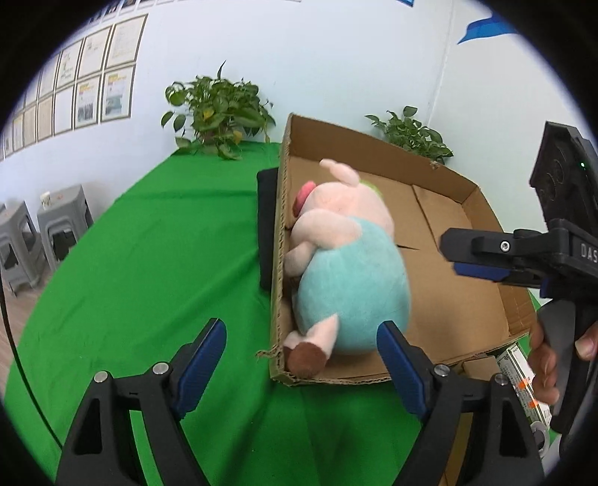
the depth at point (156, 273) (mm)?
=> About 244 millimeters.
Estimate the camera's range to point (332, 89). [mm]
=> About 893 millimeters.
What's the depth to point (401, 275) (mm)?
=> About 159 millimeters.
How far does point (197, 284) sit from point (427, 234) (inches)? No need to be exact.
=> About 14 inches.
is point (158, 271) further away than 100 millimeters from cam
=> Yes.
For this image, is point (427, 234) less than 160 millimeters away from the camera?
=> No.
